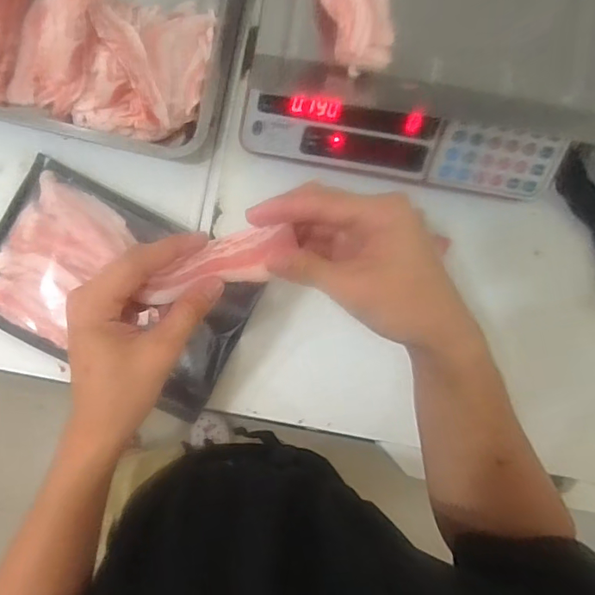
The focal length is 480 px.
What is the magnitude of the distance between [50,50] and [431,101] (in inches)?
15.58

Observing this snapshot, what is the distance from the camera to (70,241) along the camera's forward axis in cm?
50.6

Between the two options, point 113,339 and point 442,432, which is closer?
point 113,339

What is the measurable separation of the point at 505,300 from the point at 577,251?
10.5cm

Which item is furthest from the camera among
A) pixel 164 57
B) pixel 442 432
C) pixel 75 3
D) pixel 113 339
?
pixel 164 57

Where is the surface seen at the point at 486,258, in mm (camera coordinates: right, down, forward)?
(207, -40, 623)

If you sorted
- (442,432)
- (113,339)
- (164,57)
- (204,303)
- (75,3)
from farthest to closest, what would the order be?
(164,57)
(75,3)
(442,432)
(204,303)
(113,339)

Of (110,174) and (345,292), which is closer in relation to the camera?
(345,292)

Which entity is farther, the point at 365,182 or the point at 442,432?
the point at 365,182

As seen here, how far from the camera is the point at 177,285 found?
320 mm

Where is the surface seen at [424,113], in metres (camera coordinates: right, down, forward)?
(0.120, -0.184, 0.553)

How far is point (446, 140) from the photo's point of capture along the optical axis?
0.573 metres

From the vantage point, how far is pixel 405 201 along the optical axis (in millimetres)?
319

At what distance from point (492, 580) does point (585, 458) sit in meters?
0.301

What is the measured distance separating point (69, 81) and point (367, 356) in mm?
439

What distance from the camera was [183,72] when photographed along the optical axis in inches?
22.28

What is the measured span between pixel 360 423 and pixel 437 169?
0.291 metres

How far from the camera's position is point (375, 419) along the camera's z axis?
56.0 cm

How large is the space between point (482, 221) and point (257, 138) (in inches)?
10.70

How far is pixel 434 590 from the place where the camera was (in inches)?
16.64

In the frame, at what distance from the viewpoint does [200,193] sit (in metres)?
0.576

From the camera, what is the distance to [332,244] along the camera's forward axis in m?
0.362

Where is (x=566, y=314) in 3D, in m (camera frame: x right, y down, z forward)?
(0.305, 0.026, 0.651)
